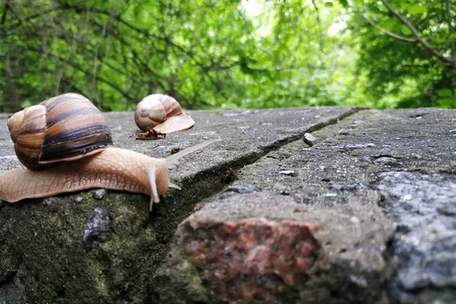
- How far from the camera would you say the small stone at (96, 229) is, in millimeters? Just the number.
= 234
- Check whether the distance from the camera to the point at (339, 236) is below 100mm. (yes/no)
= no
- For this image, determine the depth of the point at (91, 147). Use millimeters. Just the number.
= 271
